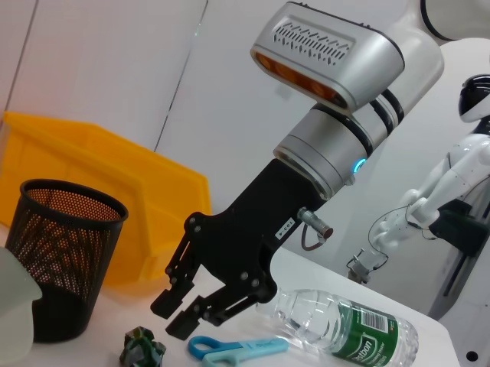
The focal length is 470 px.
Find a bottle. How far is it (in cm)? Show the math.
Pixel: (363, 336)
Edges: (328, 353), (347, 299)
Size in pixels = √((347 - 328)² + (353 - 299)²) = 57 px
Real size ≈ 6.0 cm
Depth = focal length × real size / size in pixels = 470 × 6.0 / 57 = 49.5 cm
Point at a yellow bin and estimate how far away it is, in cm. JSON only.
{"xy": [161, 191], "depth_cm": 57.0}
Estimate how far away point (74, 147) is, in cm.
45.2
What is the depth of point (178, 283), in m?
0.36
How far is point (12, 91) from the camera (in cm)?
52.7
